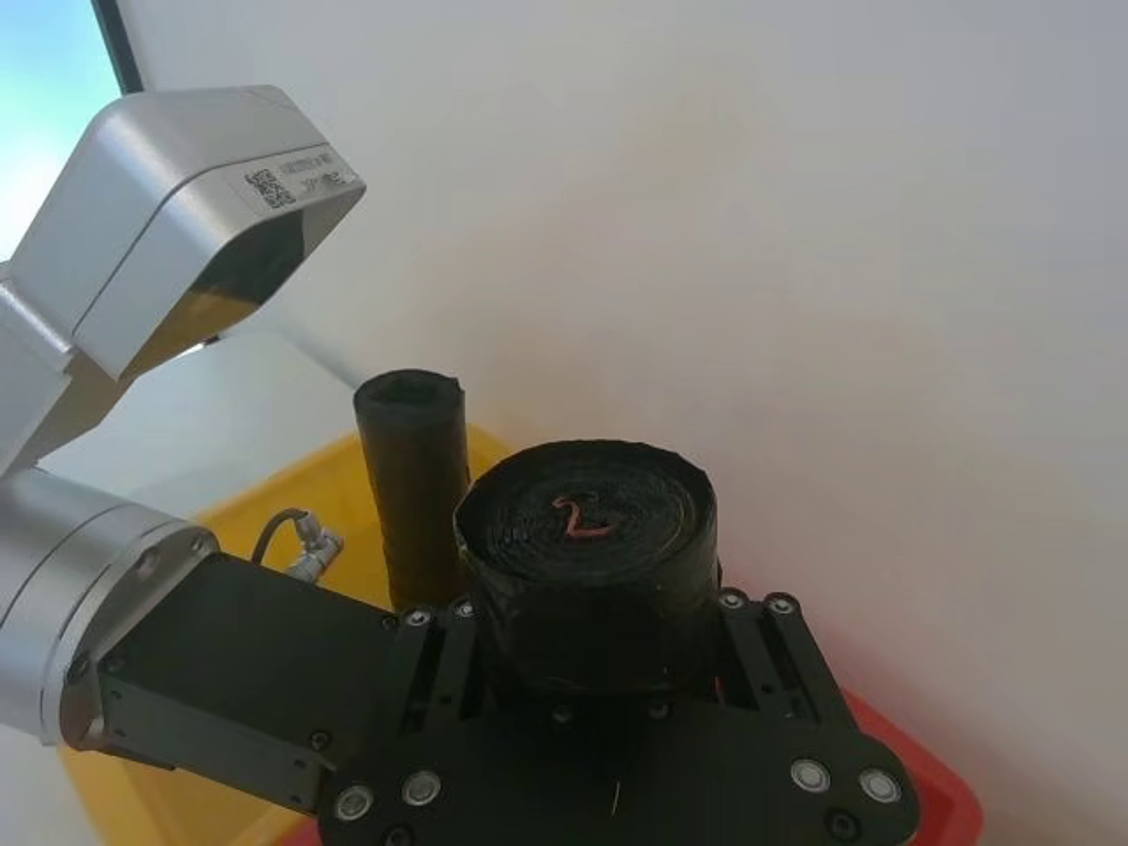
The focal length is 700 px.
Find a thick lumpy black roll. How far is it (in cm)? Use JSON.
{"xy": [586, 536], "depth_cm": 12.6}
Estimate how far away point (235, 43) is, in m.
0.505
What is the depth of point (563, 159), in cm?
32.7
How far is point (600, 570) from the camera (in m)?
0.117
